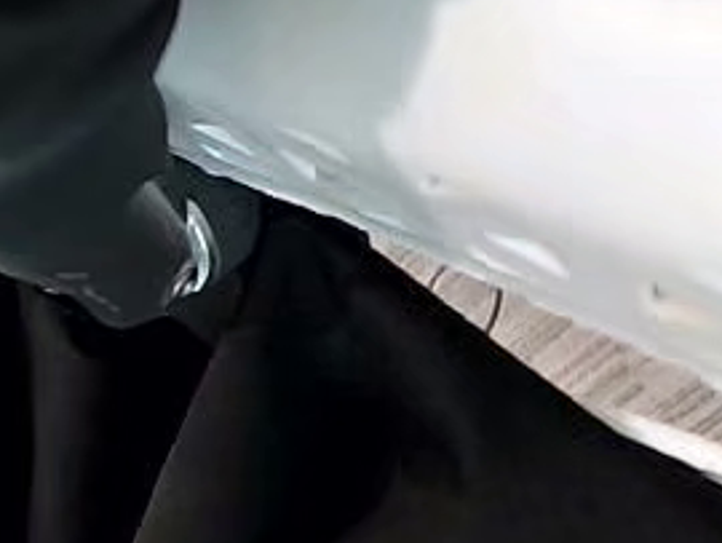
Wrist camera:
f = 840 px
Checking: how far is point 394,78 from my camera right now, in cm? Just the number.

7.0

How far is point 78,132 from where the picture was taken, in cm? Just the number.

7.7

Roughly how far is point 343,14 from point 57,271 in the actual scene, in cm? Just the number.

4.2

